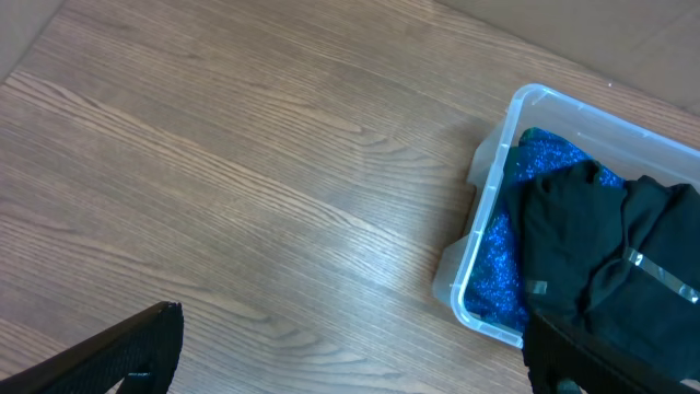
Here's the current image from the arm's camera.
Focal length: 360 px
hey which is further back, pixel (158, 359) or pixel (296, 324)
Tell me briefly.
Ranking pixel (158, 359) and pixel (296, 324) by depth, the farther comes out as pixel (296, 324).

Pixel (470, 288) — depth? Tell me briefly.
The range from the camera to pixel (470, 288) is 0.366 meters.

For pixel (55, 92) and pixel (500, 257), whose distance to the camera is larger? Tell me briefly.
Comparing pixel (55, 92) with pixel (500, 257), the object at greater depth is pixel (55, 92).

Tell me how far into the scene pixel (637, 50) sits, measured from the camera. Tell me briefly.
Pixel (637, 50) is at a depth of 0.510 meters.

the depth at pixel (219, 273)? Tell me briefly.
The z-distance from the camera to pixel (219, 273) is 0.450 meters.

How long would a straight line from pixel (470, 288) to pixel (500, 257) be? Tell me briefly.
The real-world distance between pixel (470, 288) and pixel (500, 257) is approximately 0.044 meters.

